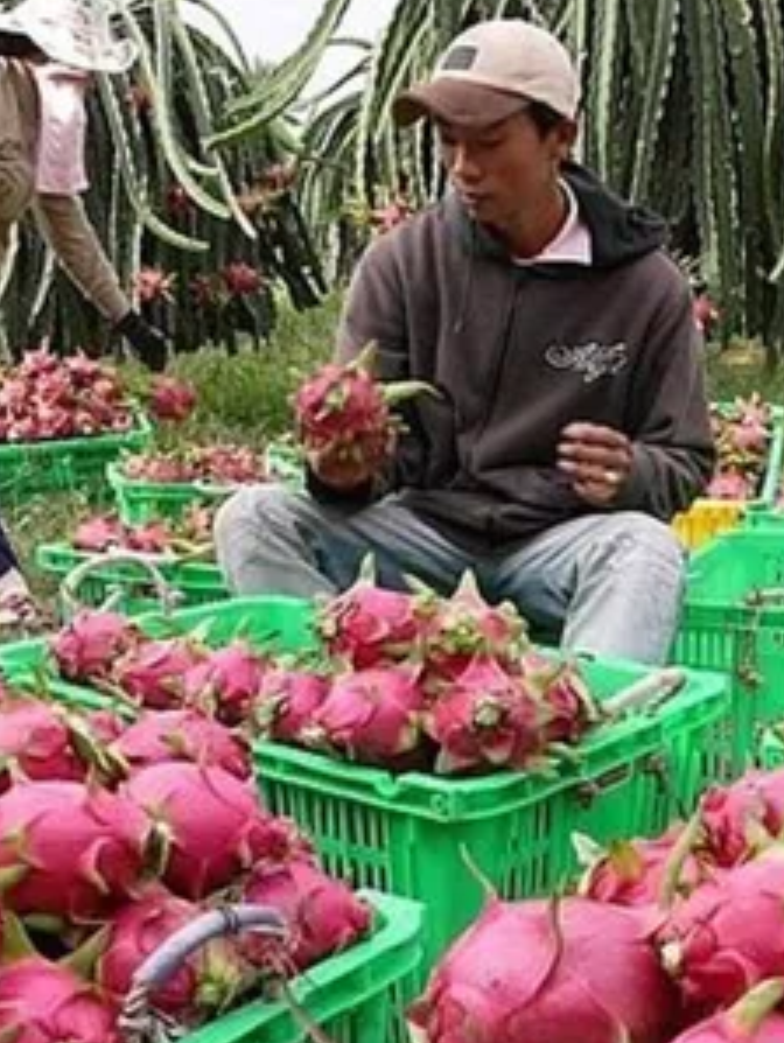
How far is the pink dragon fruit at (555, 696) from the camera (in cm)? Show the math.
Edge pixels: (535, 649), (574, 742)
True size ≈ 10.9 cm
Apparent size = √((574 - 535)² + (742 - 649)²) = 101 px
Focal length ≈ 1960 px
Depth = focal length × true size / apparent size = 1960 × 10.9 / 101 = 211.5 cm
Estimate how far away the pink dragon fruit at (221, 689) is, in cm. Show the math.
Edge pixels: (245, 641), (208, 715)
True size ≈ 9.3 cm
Apparent size = √((245 - 208)² + (715 - 641)²) = 83 px
Depth = focal length × true size / apparent size = 1960 × 9.3 / 83 = 219.6 cm
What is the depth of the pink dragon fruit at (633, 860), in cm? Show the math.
Edge pixels: (578, 890), (698, 858)
True size ≈ 7.2 cm
Apparent size = √((698 - 578)² + (890 - 858)²) = 124 px
Depth = focal length × true size / apparent size = 1960 × 7.2 / 124 = 113.8 cm
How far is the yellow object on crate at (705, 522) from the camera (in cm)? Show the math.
Edge pixels: (678, 538), (744, 503)
True size ≈ 15.6 cm
Apparent size = √((744 - 678)² + (538 - 503)²) = 75 px
Depth = focal length × true size / apparent size = 1960 × 15.6 / 75 = 407.7 cm
